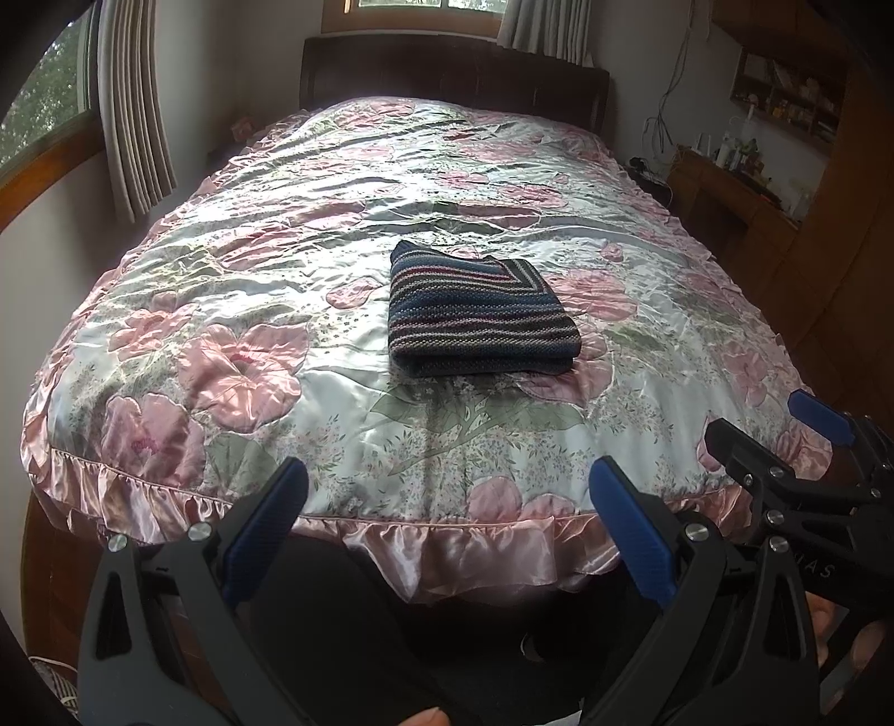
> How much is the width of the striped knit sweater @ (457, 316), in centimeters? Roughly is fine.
The striped knit sweater @ (457, 316): about 26 cm.
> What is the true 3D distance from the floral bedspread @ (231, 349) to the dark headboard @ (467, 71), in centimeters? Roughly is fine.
Estimated: 188 cm.
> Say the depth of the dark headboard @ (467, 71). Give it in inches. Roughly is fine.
Somewhere near 53 in.
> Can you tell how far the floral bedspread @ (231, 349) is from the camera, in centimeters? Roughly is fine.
41 cm or so.
